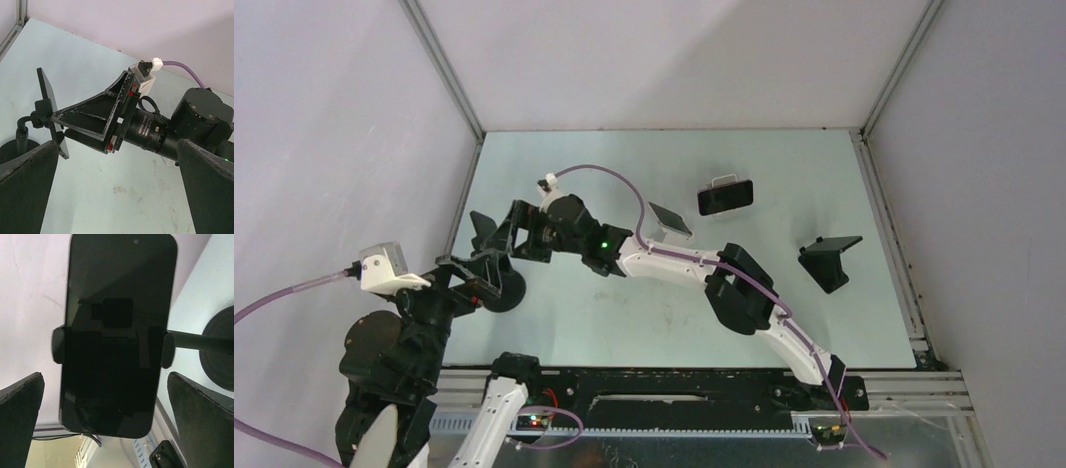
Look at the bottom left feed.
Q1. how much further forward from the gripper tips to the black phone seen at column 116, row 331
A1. Approximately 2.1 cm.

